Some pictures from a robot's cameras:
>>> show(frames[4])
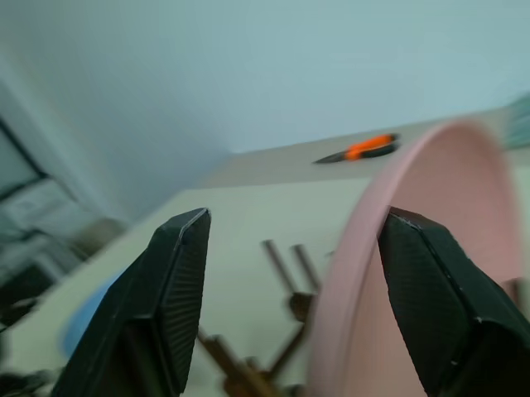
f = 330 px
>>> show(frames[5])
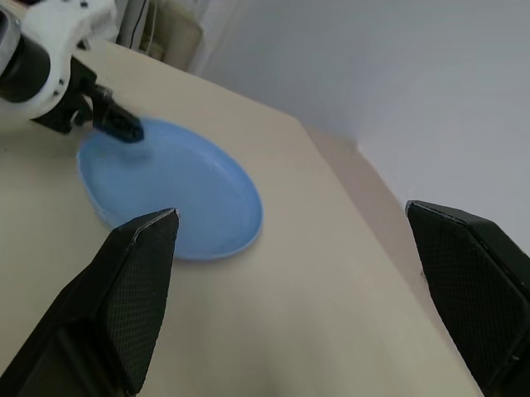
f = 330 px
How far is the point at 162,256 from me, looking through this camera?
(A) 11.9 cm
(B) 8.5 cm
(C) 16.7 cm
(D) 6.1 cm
B
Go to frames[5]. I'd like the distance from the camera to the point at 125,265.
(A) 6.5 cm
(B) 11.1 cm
A
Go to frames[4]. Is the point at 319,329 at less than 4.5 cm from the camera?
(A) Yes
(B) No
B
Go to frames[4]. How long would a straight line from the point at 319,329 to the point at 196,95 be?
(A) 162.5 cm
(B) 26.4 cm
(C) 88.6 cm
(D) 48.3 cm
C
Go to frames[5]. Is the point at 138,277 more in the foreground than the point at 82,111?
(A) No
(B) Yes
B
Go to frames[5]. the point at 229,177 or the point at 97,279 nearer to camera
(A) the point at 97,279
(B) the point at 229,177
A
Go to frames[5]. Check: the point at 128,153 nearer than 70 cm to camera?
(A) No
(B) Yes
B
